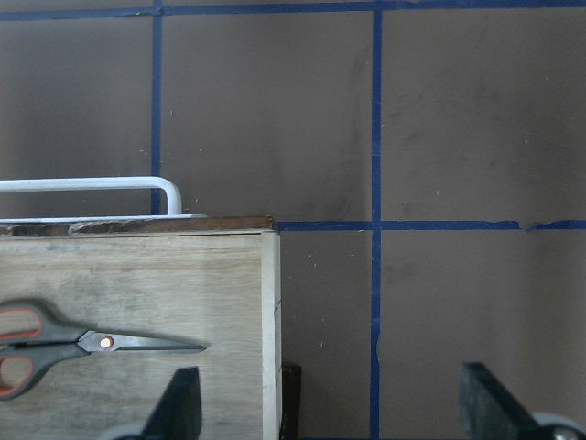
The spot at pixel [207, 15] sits 0.468 metres from the camera.
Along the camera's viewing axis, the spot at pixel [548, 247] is 0.458 metres out.
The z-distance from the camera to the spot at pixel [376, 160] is 0.464 metres.
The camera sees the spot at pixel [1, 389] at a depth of 0.347 metres.
